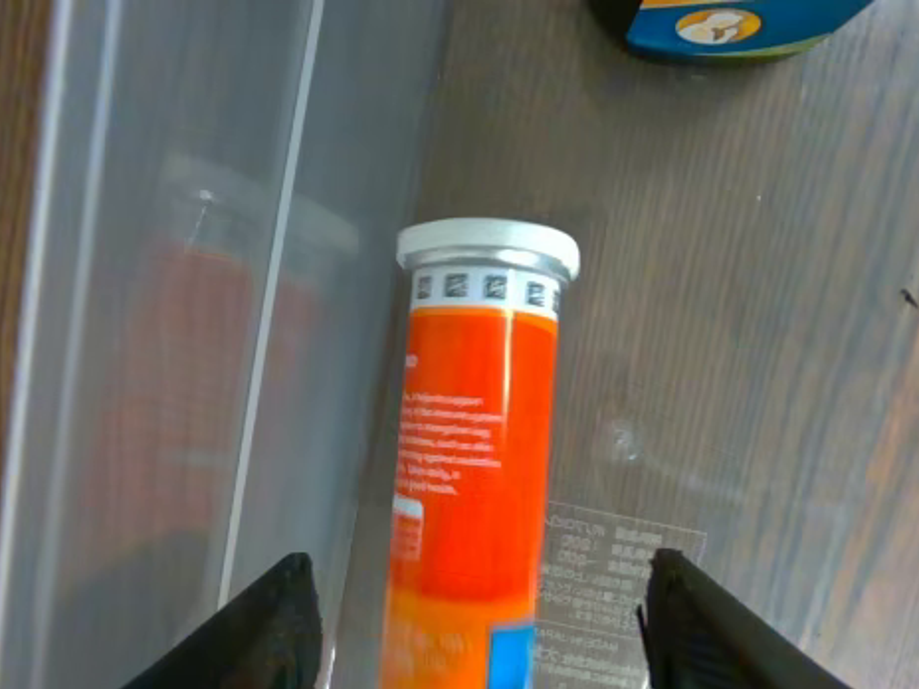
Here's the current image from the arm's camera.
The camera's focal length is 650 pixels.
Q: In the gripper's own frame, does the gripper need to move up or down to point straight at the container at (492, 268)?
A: up
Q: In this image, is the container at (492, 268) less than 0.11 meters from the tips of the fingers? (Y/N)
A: Y
